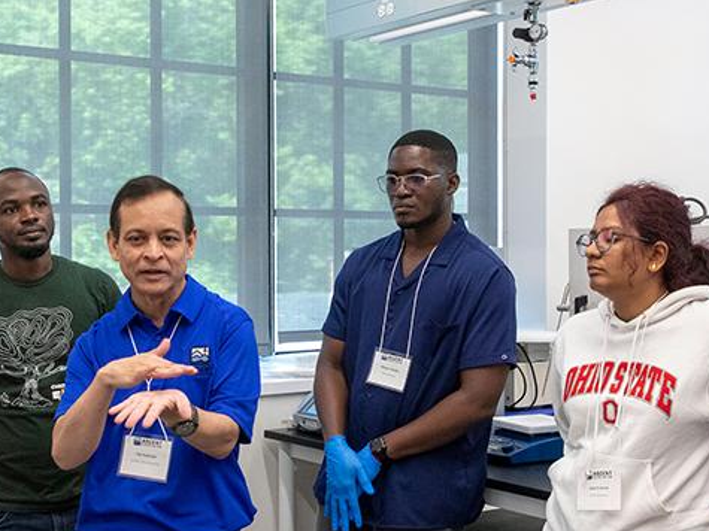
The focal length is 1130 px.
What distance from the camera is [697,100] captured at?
15.7 ft

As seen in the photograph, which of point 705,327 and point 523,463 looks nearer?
point 705,327

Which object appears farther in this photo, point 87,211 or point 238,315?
point 87,211

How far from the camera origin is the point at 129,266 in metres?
2.24

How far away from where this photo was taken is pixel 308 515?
11.4 ft

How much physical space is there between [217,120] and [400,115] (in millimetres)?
754

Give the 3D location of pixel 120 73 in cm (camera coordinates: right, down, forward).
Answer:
(-75, -61, 367)

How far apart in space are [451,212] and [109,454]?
111 centimetres

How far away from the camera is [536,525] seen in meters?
2.91

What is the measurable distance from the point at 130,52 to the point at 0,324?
1.28 m

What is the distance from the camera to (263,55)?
12.9 feet

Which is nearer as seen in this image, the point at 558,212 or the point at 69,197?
the point at 69,197

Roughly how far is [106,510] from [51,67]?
182cm

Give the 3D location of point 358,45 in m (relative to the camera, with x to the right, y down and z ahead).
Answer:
(0.02, -0.79, 4.15)

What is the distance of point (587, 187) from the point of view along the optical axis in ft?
14.4

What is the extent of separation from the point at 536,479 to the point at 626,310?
657mm

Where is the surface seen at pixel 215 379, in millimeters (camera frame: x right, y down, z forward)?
(-274, 227, 2240)

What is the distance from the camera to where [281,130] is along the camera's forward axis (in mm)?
3993

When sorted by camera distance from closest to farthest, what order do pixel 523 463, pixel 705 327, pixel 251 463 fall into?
pixel 705 327 → pixel 523 463 → pixel 251 463

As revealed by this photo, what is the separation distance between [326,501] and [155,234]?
920mm

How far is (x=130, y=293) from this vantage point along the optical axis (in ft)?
7.56

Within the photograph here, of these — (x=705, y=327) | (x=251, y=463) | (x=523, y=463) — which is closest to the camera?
(x=705, y=327)

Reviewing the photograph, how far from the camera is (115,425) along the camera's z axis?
2.20 m
